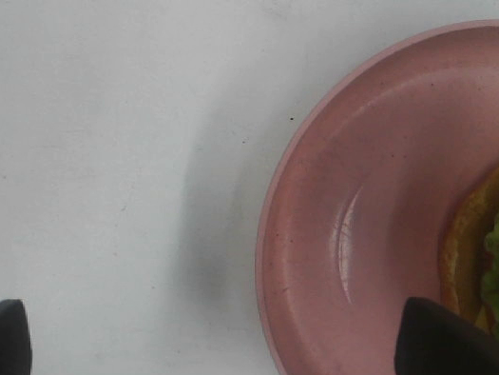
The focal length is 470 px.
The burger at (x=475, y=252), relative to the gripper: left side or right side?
Should be right.

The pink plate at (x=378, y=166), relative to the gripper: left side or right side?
Should be right.

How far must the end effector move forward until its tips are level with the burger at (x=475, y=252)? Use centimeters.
7.8 centimeters.

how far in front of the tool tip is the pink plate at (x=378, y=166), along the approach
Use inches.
Something like 4.6 inches.

